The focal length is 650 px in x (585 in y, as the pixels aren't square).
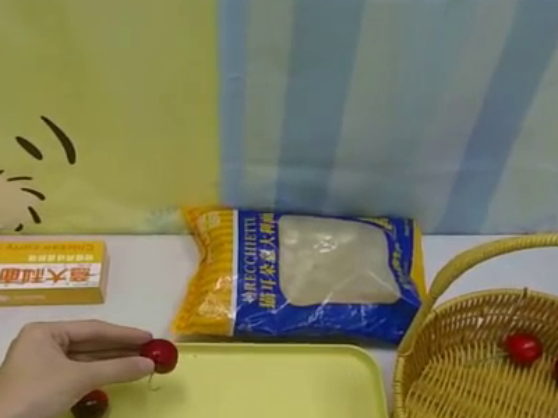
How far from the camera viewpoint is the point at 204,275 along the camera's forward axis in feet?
2.12

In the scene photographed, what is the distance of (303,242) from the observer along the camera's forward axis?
680 millimetres

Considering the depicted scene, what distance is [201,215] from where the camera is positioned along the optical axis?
709 mm

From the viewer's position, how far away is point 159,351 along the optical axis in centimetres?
53.2

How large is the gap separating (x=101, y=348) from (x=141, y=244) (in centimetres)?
20.0

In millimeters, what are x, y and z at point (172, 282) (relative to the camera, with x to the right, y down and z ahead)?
(-112, 86, 687)

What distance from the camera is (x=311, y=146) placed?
646 millimetres

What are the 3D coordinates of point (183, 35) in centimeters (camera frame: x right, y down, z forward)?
(-8.2, -16.6, 57.1)

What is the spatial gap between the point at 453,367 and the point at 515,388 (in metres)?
0.06

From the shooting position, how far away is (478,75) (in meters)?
0.60

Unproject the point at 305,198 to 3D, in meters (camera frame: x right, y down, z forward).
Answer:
(0.028, -0.012, 0.704)

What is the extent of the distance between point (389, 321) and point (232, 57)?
0.31 meters

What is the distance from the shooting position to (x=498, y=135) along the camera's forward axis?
665mm

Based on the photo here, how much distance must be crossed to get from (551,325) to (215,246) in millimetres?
338

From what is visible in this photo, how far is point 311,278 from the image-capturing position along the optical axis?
0.66 m

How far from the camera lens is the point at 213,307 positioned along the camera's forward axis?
61.1 cm
